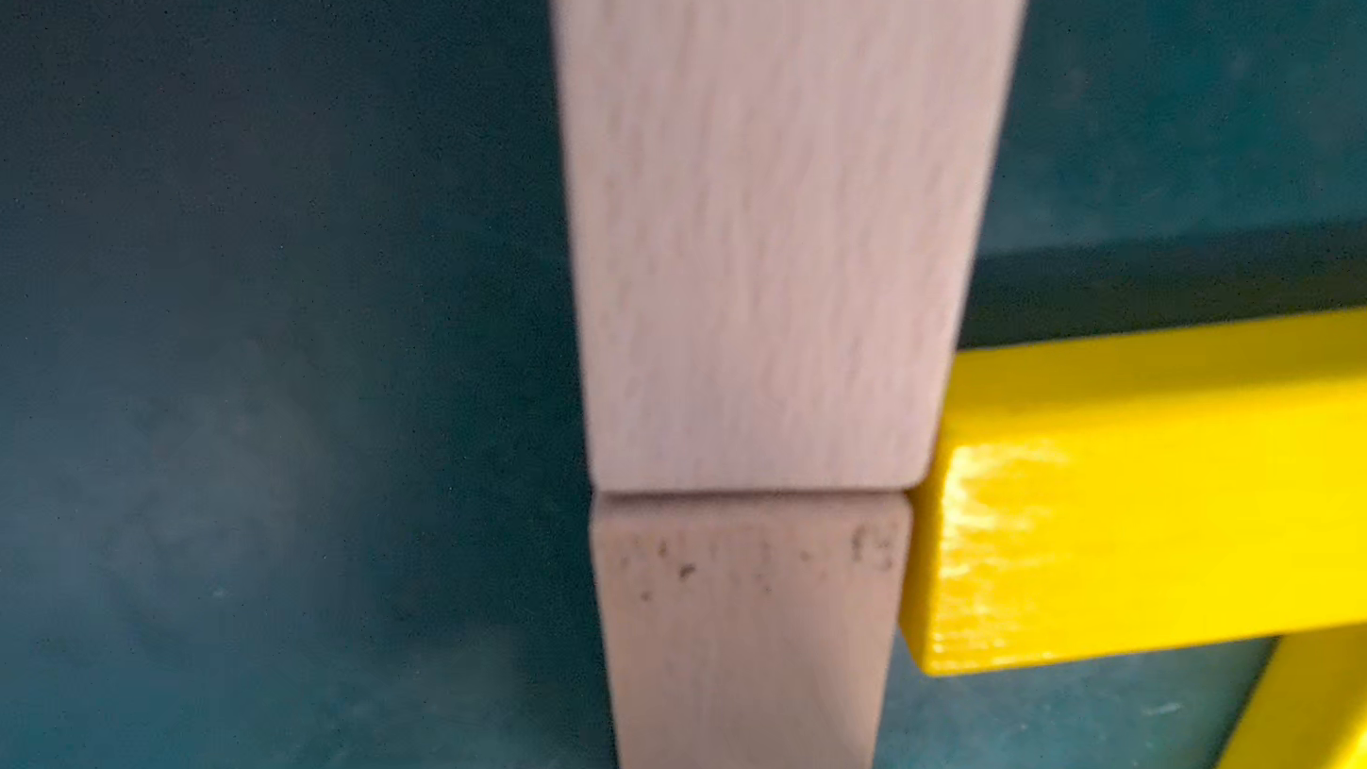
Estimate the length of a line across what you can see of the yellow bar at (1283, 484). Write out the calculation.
Actual size ≈ 3.1 cm
Opposite edges: (1265, 321), (1300, 630)
Size in pixels = √((1300 − 1265)² + (630 − 321)²) = 311 px
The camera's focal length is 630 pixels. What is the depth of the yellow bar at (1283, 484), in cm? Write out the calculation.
Depth = focal length × actual size / size in pixels = 630 × 3.1 / 311 = 6.3 cm
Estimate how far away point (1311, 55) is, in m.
0.05
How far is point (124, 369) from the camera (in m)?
0.06
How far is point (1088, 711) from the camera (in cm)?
9.3
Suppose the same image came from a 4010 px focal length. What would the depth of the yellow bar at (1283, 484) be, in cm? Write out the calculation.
Depth = focal length × actual size / size in pixels = 4010 × 3.1 / 311 = 40.0 cm
